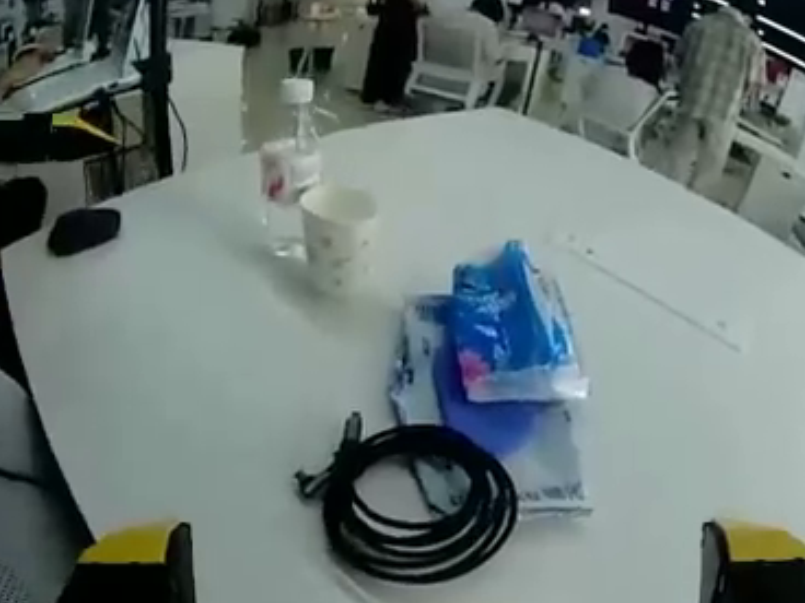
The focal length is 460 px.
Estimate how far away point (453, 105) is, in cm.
274.6
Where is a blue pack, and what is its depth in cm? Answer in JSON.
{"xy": [512, 337], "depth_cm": 34.1}
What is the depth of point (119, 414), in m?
0.270
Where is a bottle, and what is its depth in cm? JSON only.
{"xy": [289, 158], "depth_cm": 37.8}
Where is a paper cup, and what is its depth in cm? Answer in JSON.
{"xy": [337, 217], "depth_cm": 39.5}
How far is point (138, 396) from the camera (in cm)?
28.6
